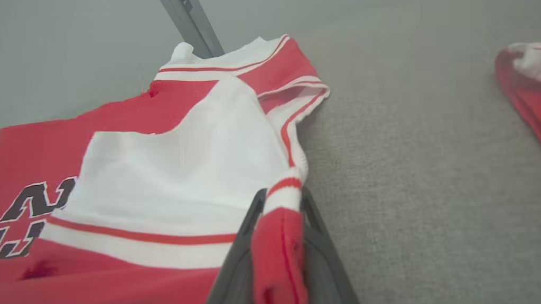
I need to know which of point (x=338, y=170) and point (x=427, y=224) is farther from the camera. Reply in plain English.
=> Point (x=338, y=170), by depth.
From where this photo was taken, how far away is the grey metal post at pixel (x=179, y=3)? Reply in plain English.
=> It's 560 mm away.
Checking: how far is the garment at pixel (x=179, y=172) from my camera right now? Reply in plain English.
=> Roughly 165 mm from the viewpoint.
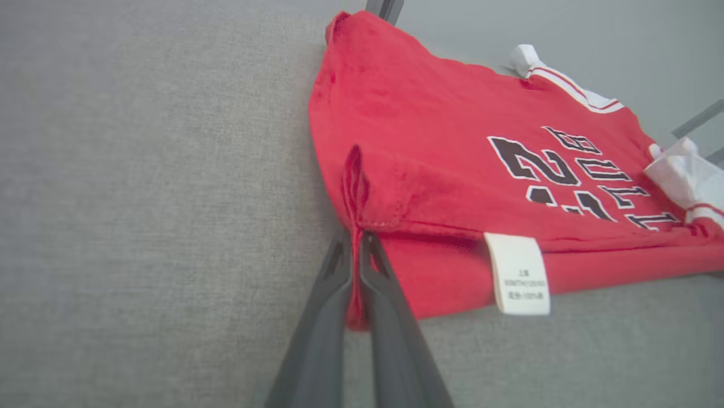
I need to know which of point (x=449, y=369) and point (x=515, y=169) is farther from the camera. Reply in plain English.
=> Point (x=515, y=169), by depth.
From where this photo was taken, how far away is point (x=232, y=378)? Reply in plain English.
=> It's 96 mm away.
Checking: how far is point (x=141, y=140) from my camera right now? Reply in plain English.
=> Roughly 130 mm from the viewpoint.
